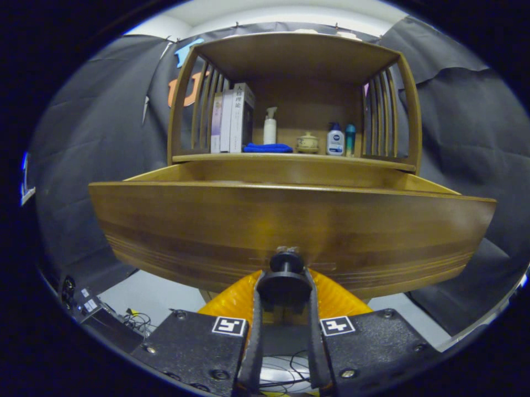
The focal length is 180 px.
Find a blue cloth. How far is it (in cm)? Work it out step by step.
Position in the image: (276, 148)
Opposite edges: (243, 148), (291, 148)
Size in the image = 291 - 243 = 48 px
Real size ≈ 15.0 cm
Distance = focal length × real size / size in the image = 180 × 15.0 / 48 = 56.2 cm
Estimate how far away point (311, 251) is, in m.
0.15
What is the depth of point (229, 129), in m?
0.48
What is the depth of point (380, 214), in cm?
13.6
